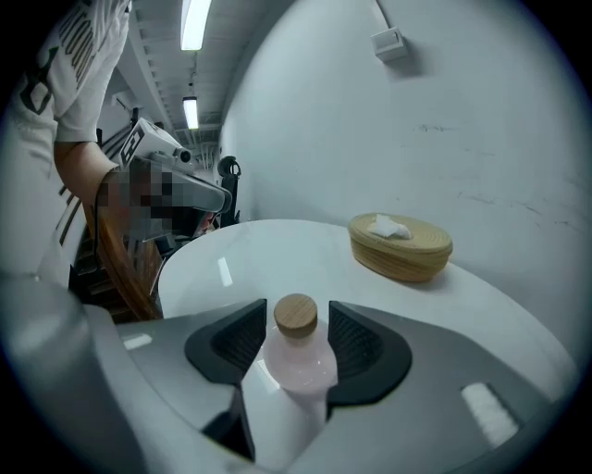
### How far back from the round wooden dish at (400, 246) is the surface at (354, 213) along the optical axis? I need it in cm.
28.8 centimetres

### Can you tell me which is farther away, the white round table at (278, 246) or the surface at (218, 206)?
the white round table at (278, 246)

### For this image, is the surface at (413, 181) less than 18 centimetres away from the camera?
no

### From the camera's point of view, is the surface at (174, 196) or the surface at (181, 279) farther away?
the surface at (181, 279)

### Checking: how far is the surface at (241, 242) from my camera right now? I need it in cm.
46.4 centimetres

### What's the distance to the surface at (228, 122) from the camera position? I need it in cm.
183.4 centimetres

